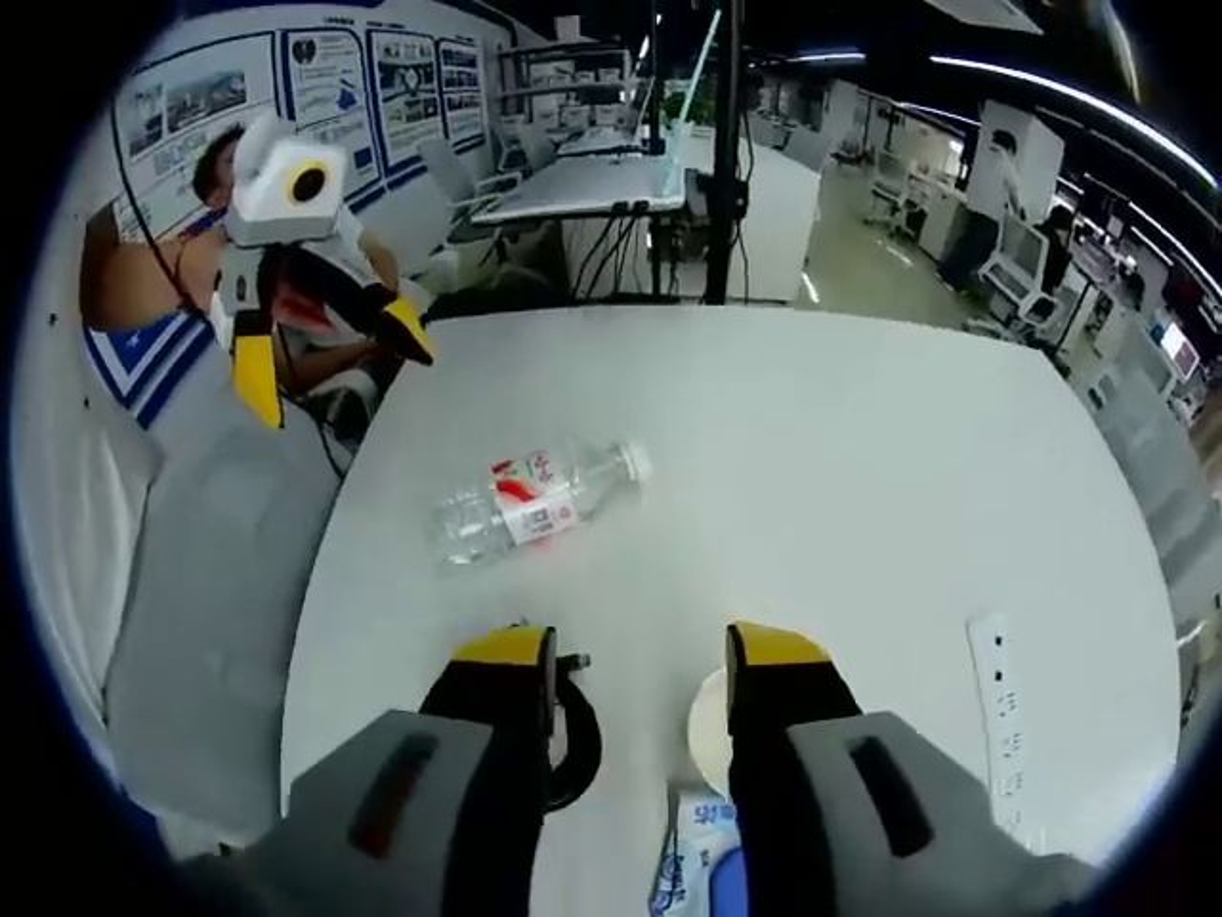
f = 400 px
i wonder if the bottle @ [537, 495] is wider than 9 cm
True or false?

False.

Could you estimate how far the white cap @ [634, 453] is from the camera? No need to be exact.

30 cm or so.

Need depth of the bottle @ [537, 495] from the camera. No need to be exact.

The depth is 26 cm.

